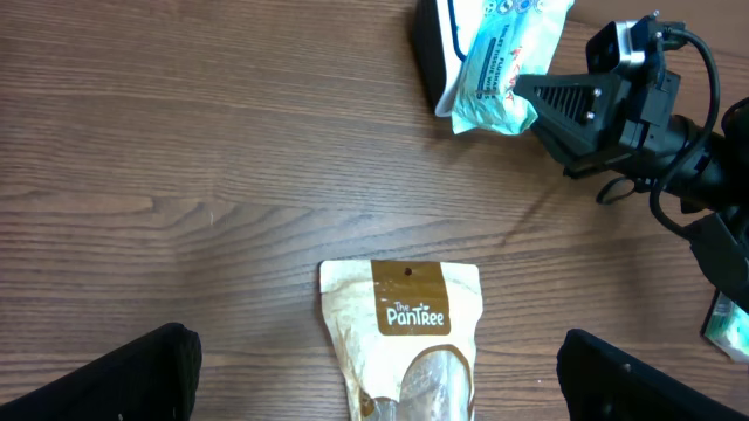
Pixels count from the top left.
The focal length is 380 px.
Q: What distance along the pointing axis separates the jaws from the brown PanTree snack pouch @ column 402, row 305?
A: The brown PanTree snack pouch @ column 402, row 305 is 178 millimetres ahead.
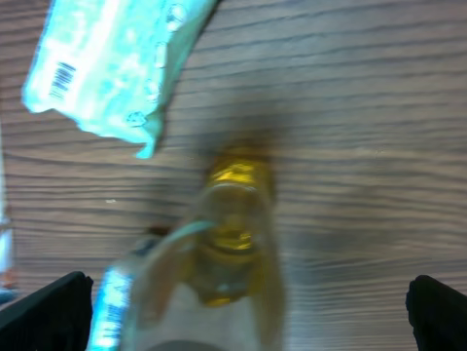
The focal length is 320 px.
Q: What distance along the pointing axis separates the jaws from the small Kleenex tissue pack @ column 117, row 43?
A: The small Kleenex tissue pack @ column 117, row 43 is 100 millimetres ahead.
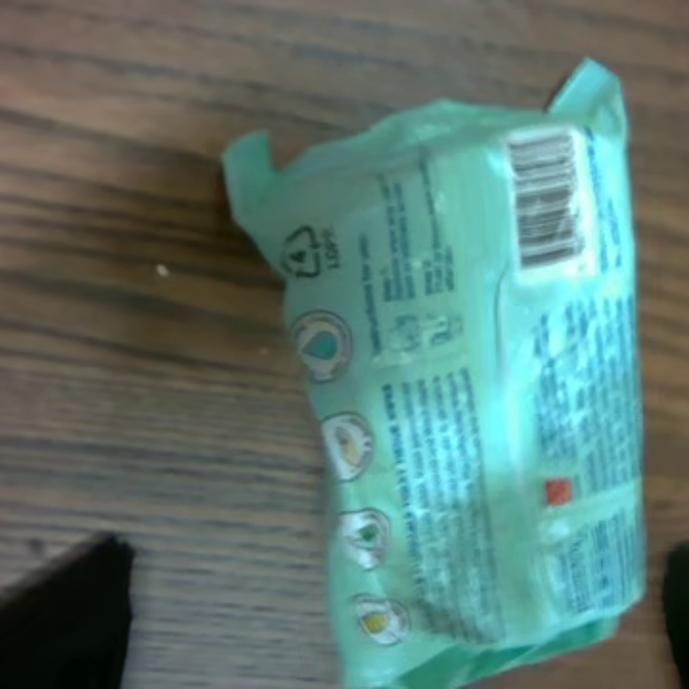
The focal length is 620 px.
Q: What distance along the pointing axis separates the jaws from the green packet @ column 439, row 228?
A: The green packet @ column 439, row 228 is 37 millimetres ahead.
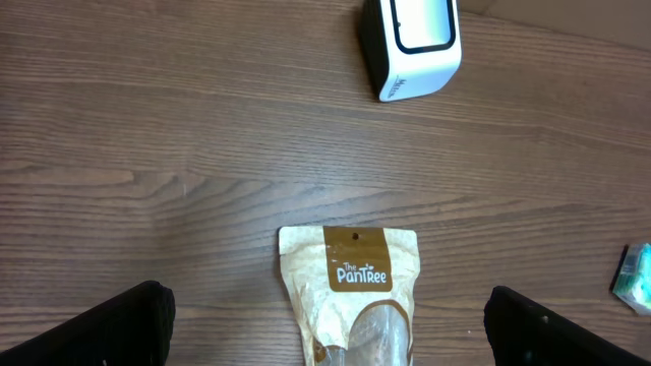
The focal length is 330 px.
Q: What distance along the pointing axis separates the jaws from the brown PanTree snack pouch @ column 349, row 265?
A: The brown PanTree snack pouch @ column 349, row 265 is 178 millimetres ahead.
